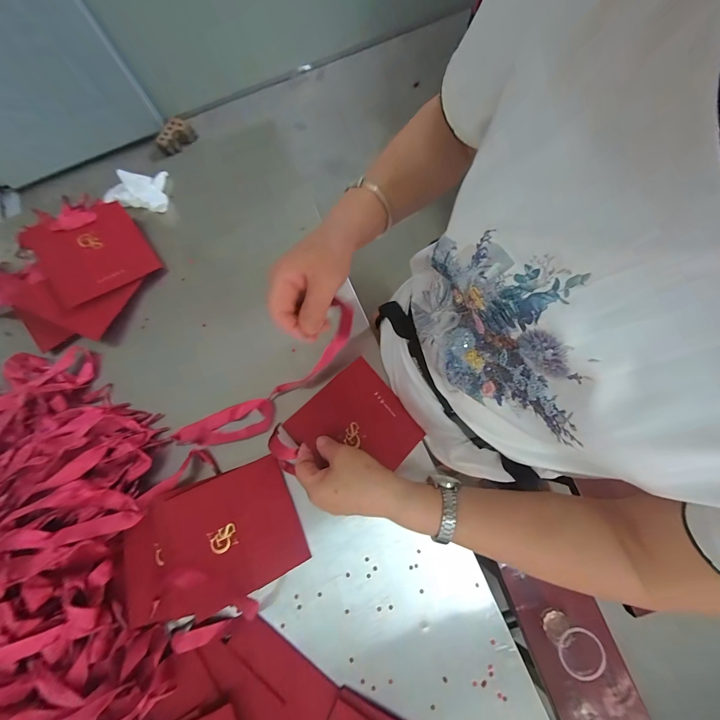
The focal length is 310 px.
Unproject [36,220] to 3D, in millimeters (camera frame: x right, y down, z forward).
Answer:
(-547, -236, 529)

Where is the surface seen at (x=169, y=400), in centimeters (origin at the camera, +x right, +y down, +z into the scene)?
(-28.4, 6.0, 46.7)

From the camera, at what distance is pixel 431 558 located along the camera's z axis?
395mm

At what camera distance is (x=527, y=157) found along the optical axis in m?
0.18

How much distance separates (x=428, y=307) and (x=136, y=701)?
53.0 centimetres

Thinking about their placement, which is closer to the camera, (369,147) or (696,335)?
(696,335)

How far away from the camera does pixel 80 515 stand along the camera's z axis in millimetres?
375

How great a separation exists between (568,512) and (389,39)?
223.3cm

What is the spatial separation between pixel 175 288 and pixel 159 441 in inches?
9.38

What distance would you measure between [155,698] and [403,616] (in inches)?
11.26

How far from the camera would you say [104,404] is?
470 mm

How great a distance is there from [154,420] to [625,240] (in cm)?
54.8

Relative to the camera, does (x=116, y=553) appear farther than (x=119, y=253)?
No

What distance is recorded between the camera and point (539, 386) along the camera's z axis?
21.5 cm

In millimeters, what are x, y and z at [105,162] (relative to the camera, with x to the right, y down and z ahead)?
(-1362, -1059, 1677)

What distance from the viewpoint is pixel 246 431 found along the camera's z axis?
445 mm

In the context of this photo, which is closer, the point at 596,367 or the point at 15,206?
the point at 596,367

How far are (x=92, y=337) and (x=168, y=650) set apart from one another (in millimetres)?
436

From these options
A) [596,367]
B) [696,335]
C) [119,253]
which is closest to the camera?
[696,335]

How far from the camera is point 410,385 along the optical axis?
15.55 inches

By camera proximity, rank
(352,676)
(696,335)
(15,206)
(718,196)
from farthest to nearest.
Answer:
(15,206)
(352,676)
(696,335)
(718,196)

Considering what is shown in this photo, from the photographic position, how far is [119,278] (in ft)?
1.59

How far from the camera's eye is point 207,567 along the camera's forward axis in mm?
371
